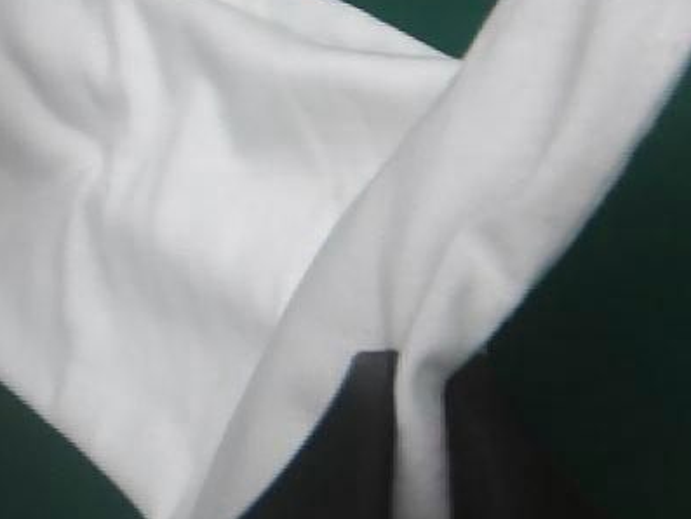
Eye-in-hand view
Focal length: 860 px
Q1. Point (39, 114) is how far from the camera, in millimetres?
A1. approx. 255mm

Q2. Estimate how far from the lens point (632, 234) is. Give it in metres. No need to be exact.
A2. approx. 0.19m

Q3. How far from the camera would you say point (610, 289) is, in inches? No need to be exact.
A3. approx. 8in

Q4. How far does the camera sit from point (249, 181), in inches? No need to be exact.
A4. approx. 9in

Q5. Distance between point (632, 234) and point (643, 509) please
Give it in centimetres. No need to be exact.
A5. approx. 6cm

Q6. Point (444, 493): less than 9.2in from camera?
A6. yes

